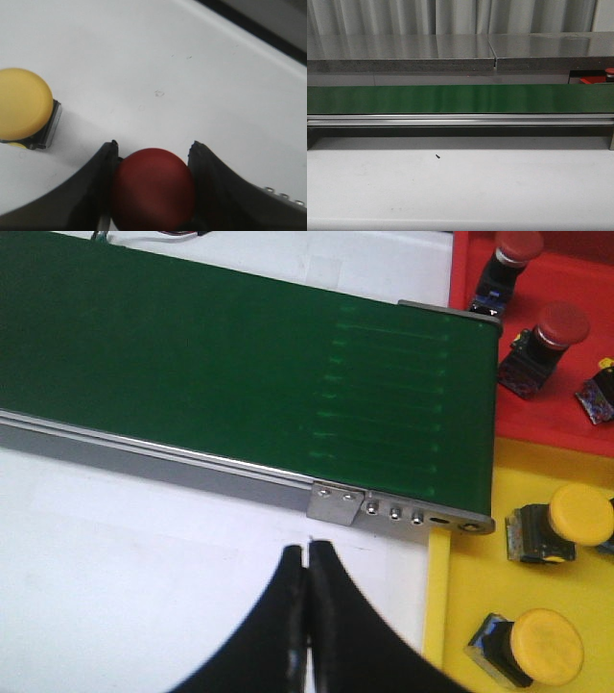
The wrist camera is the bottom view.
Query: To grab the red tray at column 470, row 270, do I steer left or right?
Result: right
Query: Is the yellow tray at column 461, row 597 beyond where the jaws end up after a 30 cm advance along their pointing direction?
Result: No.
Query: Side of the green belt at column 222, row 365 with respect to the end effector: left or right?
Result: left
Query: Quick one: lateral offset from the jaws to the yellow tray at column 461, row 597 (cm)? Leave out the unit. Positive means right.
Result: 10.5
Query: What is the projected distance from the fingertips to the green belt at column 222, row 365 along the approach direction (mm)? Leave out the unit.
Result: 220
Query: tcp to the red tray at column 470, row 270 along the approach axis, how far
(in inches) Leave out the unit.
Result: 15.6
